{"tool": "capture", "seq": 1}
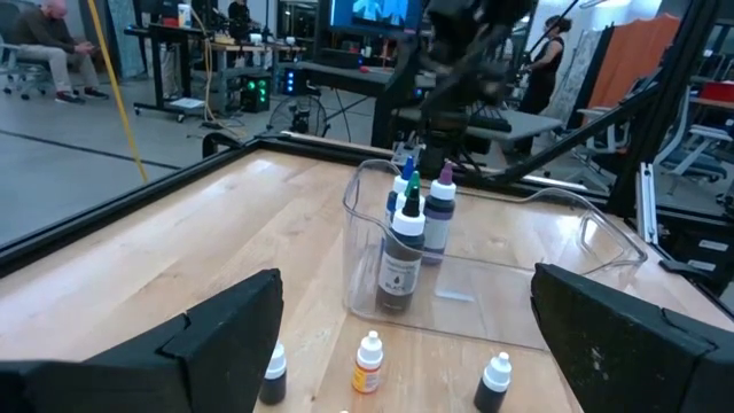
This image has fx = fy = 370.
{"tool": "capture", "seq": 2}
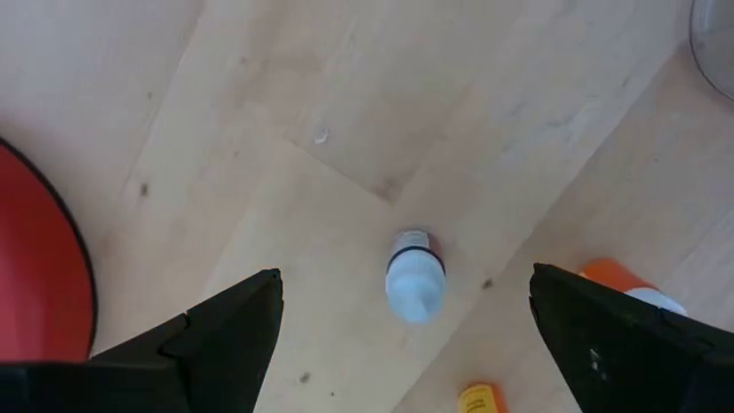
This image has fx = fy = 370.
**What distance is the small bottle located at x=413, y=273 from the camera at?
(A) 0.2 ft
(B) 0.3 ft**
B

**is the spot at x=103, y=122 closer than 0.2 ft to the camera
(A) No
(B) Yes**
A

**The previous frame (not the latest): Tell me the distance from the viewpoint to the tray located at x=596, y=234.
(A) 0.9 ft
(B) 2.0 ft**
B

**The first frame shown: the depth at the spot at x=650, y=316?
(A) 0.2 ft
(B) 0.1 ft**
A

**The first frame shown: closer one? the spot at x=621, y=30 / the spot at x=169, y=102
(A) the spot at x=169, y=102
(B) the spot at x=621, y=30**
B

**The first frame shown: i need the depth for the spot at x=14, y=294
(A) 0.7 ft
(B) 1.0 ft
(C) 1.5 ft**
B

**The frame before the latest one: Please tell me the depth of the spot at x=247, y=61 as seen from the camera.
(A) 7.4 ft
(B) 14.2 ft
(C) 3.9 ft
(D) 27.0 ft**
B

